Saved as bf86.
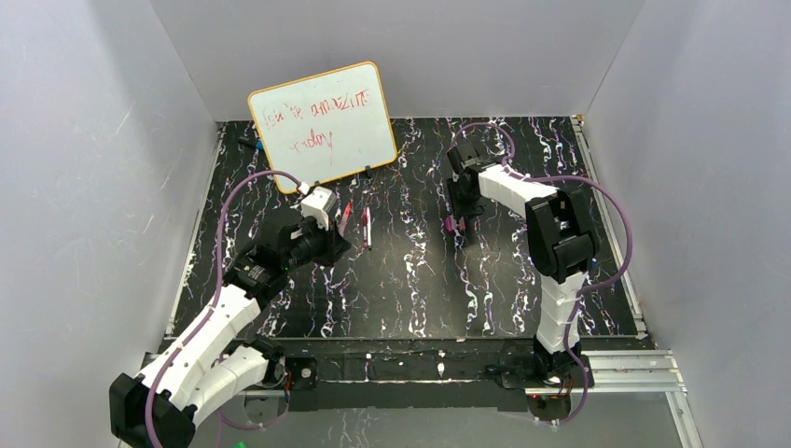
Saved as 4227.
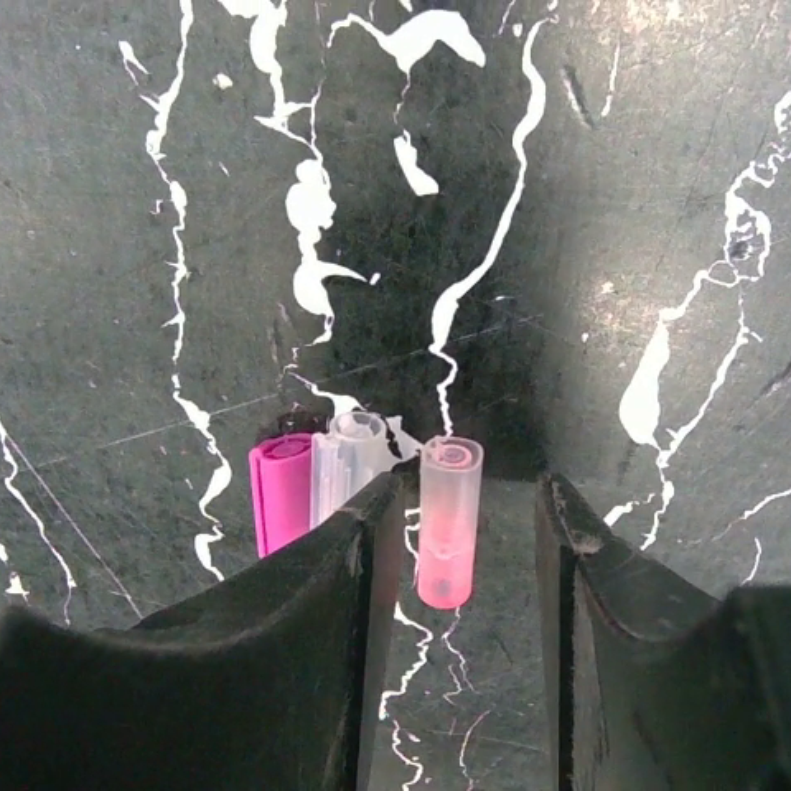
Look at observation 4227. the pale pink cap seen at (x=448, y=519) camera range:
15.2cm.
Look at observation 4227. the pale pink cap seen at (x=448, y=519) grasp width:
1.2cm.
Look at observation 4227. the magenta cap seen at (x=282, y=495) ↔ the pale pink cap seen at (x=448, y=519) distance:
3.5cm.
